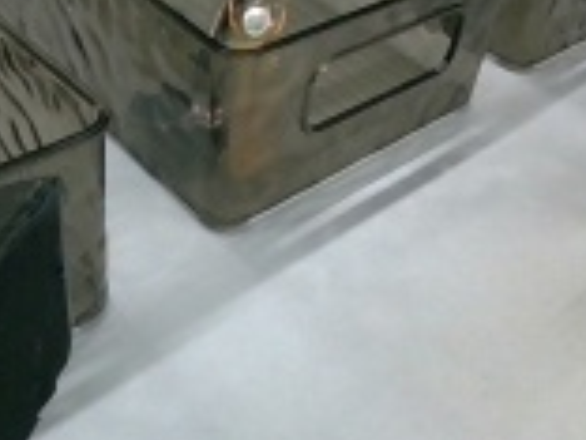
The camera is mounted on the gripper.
Report the depth value at point <362, 336>. About 269 millimeters
If I'm looking through this camera, how far away is point <354, 381>? About 256 millimeters
What is the depth value of point <343, 325>? About 271 millimeters
Looking at this photo, what's the depth of point <272, 276>? About 283 millimeters
I need to know if point <486, 295> is closer than 400 millimeters to the camera. Yes
